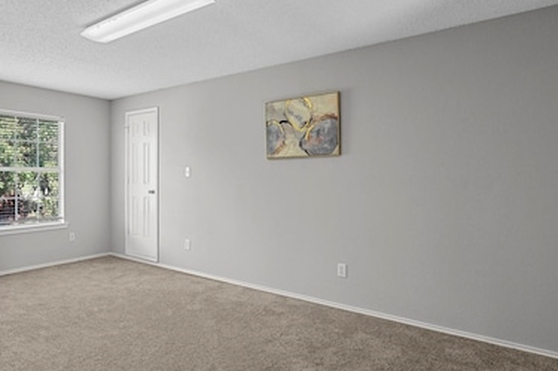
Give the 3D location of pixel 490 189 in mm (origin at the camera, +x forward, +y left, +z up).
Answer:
(3442, -1560, -29)

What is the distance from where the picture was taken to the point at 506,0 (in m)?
3.08

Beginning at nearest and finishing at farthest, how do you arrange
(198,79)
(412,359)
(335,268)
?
(412,359)
(335,268)
(198,79)

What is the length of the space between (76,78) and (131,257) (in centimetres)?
261

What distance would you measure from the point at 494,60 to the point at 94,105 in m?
4.96

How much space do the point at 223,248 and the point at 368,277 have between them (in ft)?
5.61

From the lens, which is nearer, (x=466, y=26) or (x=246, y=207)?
(x=466, y=26)

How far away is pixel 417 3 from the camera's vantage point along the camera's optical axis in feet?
9.99

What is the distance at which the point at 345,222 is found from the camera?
407cm

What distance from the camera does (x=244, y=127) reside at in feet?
15.4

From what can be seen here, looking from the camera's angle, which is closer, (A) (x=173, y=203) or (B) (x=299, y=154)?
(B) (x=299, y=154)

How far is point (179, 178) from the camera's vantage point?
17.2 feet

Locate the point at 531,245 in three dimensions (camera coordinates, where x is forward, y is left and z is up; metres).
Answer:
(3.31, -1.77, -0.42)

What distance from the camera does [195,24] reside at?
10.4 ft

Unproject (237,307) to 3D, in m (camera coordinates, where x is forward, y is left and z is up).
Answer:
(3.93, 0.42, -1.16)

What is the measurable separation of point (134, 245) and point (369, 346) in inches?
147

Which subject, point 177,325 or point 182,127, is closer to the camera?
point 177,325

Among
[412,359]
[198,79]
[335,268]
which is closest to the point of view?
[412,359]

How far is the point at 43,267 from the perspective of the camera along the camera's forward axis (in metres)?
5.08

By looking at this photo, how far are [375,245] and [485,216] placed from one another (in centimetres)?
89

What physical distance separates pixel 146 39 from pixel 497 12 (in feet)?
8.92

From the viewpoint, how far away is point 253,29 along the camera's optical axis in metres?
3.33

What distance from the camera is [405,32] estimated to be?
11.9 ft
